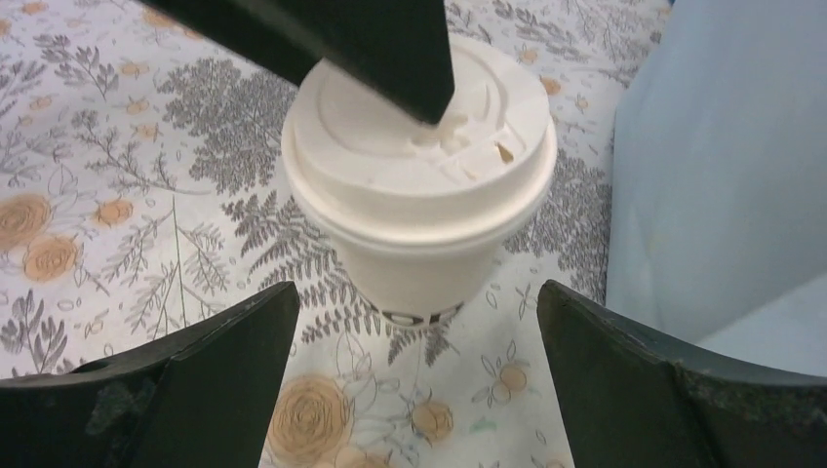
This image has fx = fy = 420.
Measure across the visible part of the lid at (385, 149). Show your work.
True size ≈ 7.8 cm
Edge pixels: (288, 169), (549, 118)
Size in pixels = √((549 - 288)² + (169 - 118)²) = 266 px
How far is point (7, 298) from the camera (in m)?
0.220
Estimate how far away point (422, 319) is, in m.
0.217
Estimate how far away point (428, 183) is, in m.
0.110
